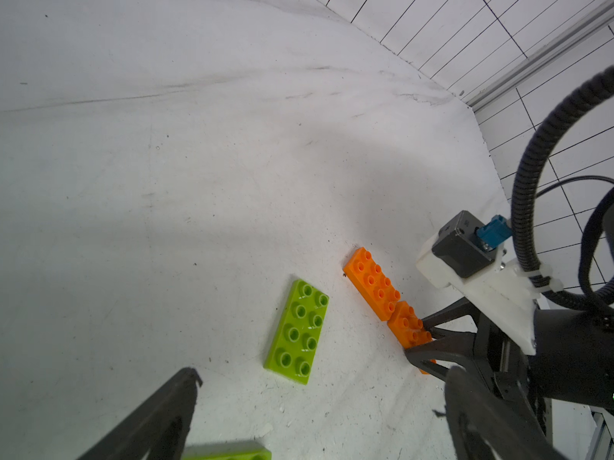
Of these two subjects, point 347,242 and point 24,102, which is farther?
point 347,242

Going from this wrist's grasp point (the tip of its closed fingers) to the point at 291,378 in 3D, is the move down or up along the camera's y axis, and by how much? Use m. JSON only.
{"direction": "down", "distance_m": 0.044}

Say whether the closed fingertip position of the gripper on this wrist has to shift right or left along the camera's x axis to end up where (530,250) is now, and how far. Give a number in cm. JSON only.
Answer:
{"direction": "right", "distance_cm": 12.5}

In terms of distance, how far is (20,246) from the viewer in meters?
0.13

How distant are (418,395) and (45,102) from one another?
13.88 inches

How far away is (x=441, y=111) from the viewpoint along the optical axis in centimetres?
54.5

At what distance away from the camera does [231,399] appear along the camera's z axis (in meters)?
0.16

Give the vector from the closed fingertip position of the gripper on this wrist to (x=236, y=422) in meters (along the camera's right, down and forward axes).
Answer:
(-0.044, 0.058, 0.060)

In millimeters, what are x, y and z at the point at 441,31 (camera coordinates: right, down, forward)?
(261, -362, 501)

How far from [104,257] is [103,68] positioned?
124 millimetres

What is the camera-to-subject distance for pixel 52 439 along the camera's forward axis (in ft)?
0.38

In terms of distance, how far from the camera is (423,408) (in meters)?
0.25

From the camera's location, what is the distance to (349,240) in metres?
0.26

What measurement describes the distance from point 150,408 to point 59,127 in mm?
164

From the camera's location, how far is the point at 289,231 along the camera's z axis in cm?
22.3

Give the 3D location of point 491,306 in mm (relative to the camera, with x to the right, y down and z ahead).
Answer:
(122, 47, 170)

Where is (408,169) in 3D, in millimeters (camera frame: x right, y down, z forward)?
(150, -83, 380)

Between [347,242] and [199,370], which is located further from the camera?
[347,242]

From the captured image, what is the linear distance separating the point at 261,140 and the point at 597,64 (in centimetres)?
76.1

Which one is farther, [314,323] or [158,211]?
[314,323]

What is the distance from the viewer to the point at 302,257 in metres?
0.22

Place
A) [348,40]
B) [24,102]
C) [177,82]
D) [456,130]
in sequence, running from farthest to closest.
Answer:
[456,130] → [348,40] → [177,82] → [24,102]

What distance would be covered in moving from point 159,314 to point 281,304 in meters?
0.08

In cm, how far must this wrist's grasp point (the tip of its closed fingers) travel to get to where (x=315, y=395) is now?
11.4

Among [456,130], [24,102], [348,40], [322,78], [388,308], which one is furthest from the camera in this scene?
[456,130]

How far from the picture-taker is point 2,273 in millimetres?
122

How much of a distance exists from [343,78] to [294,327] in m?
0.32
